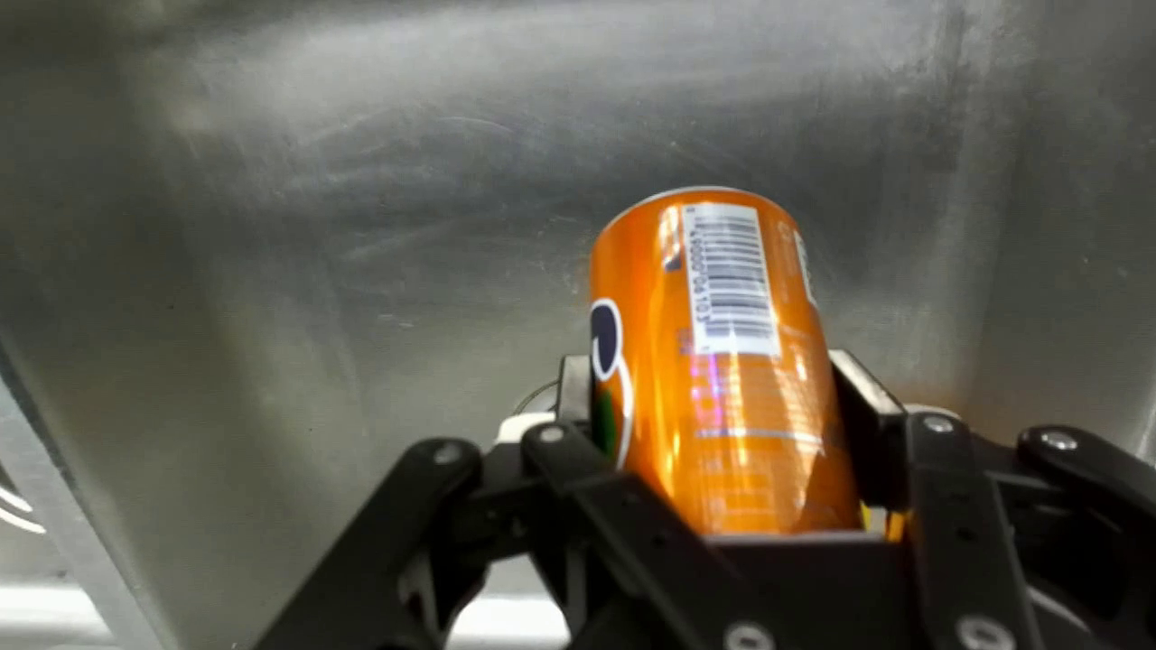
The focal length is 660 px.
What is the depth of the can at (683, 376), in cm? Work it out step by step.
True size ≈ 5.3 cm
Edge pixels: (594, 396), (826, 346)
Size in the image = √((826 - 594)² + (396 - 346)²) = 237 px
Depth = focal length · true size / size in the image = 660 · 5.3 / 237 = 14.8 cm
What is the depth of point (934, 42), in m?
0.252
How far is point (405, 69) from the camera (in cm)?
27.9
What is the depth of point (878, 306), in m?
0.305
